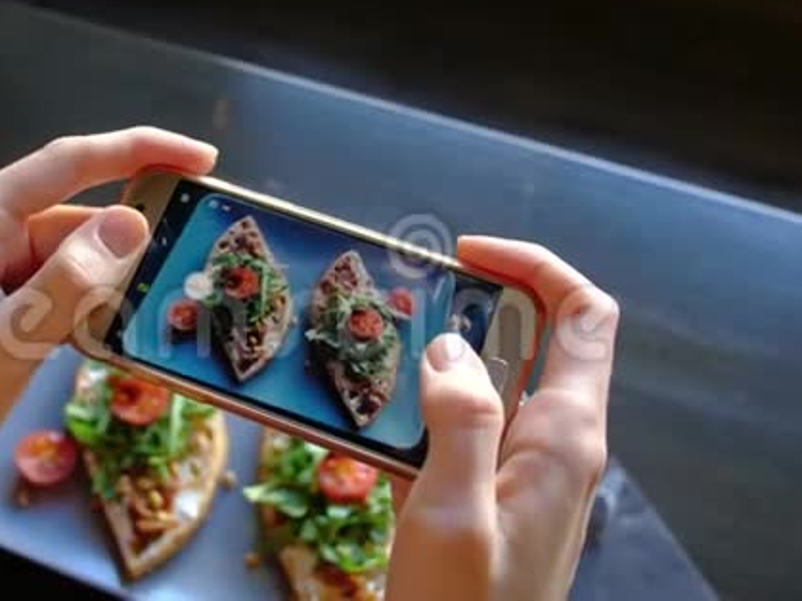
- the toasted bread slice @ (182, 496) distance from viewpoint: 63.6 cm
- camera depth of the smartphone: 56.9 cm
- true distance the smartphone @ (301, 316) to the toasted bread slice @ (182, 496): 10.7 cm
